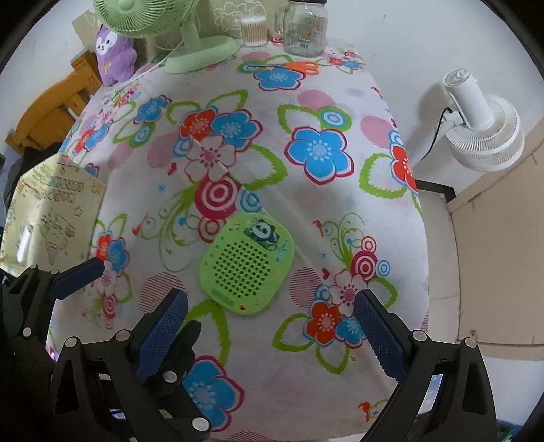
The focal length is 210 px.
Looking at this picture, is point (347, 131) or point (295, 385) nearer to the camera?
point (295, 385)

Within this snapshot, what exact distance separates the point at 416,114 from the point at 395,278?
0.684m

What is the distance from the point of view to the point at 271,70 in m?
0.284

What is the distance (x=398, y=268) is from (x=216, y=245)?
0.181m

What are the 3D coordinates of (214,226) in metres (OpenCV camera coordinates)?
(-0.055, -0.006, 0.203)

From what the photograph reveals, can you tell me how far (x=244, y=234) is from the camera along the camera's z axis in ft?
0.628

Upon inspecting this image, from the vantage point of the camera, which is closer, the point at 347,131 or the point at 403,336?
the point at 403,336

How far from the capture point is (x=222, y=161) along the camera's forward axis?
225 millimetres

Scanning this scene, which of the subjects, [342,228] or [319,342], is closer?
[319,342]

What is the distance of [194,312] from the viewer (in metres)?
0.178

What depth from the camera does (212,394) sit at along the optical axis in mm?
152

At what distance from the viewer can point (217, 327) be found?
0.569ft

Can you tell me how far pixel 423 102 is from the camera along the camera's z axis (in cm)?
45.3

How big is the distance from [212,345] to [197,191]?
157mm

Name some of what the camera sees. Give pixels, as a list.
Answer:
- bench [56,105]

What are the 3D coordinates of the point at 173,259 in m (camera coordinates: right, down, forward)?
(-0.098, 0.027, 0.194)

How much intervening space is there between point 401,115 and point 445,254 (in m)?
0.843

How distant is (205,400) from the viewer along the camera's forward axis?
0.150m
